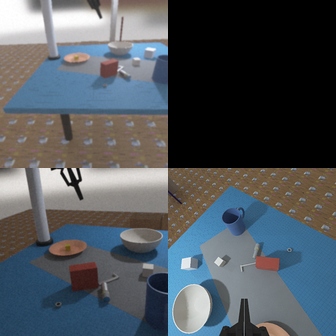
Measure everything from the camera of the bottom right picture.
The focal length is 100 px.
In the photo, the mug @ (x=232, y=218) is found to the left of the gripper.
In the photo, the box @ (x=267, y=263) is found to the right of the gripper.
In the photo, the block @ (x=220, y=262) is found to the left of the gripper.
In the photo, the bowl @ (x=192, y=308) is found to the left of the gripper.
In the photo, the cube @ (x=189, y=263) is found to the left of the gripper.
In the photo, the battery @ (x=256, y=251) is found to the right of the gripper.
